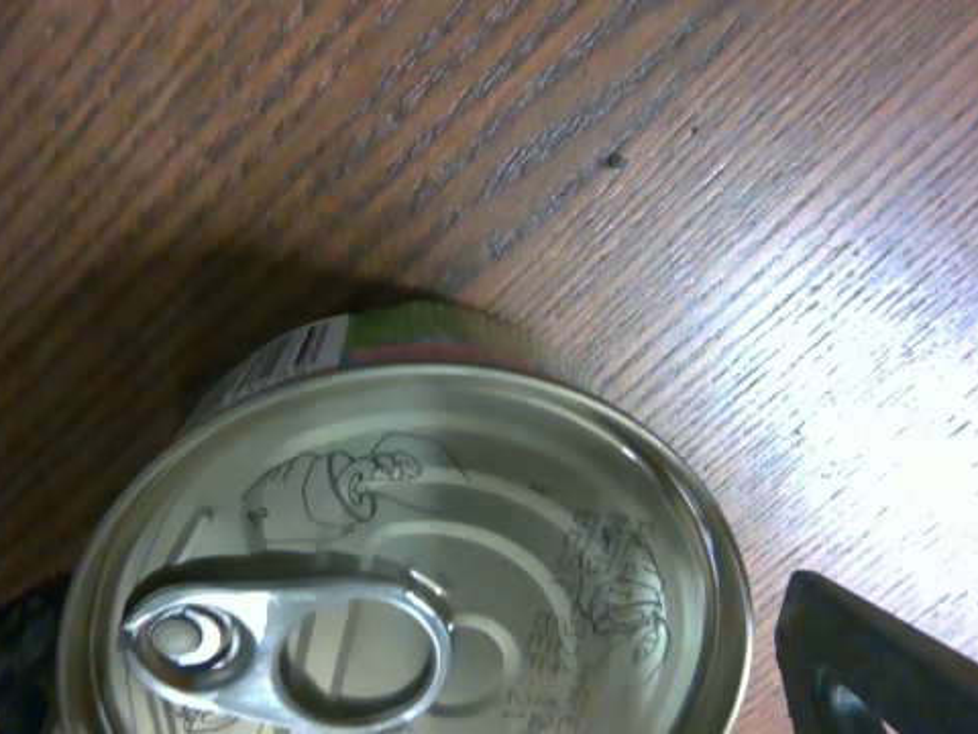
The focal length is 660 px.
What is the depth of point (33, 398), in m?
0.096
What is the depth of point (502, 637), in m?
0.076
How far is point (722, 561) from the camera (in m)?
0.072
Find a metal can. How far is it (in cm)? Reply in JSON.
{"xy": [402, 447], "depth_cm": 6.7}
